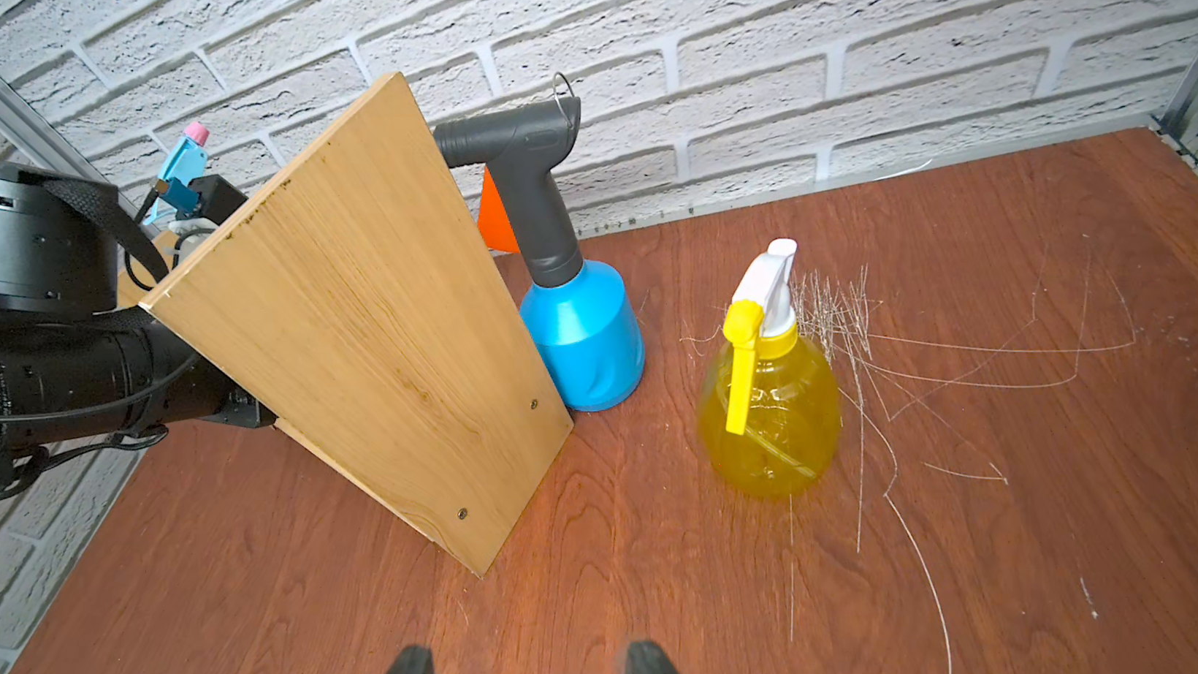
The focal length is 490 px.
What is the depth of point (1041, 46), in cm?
42.5
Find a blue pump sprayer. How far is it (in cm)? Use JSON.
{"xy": [575, 311], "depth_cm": 38.2}
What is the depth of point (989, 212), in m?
0.432
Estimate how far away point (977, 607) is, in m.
0.290
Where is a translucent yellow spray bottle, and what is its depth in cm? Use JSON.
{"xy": [770, 402], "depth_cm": 29.7}
